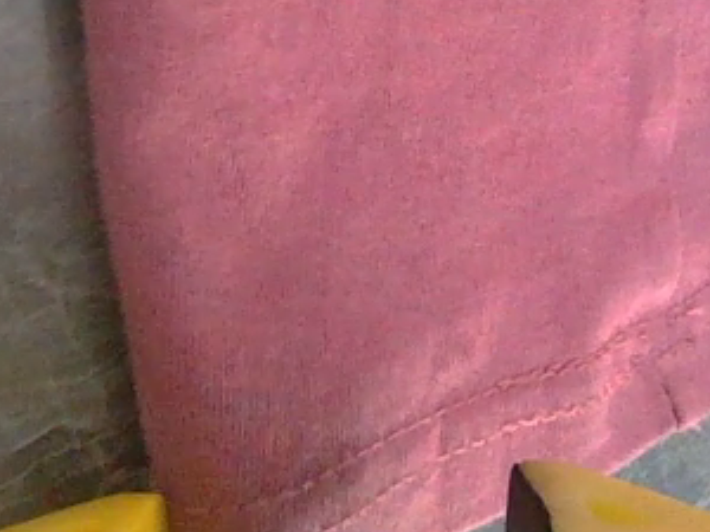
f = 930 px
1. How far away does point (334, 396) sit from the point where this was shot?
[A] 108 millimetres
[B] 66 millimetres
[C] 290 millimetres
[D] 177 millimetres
A
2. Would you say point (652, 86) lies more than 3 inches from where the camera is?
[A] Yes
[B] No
A
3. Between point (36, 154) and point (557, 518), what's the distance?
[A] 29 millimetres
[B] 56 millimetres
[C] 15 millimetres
B
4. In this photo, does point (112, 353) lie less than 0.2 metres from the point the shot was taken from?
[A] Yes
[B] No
A
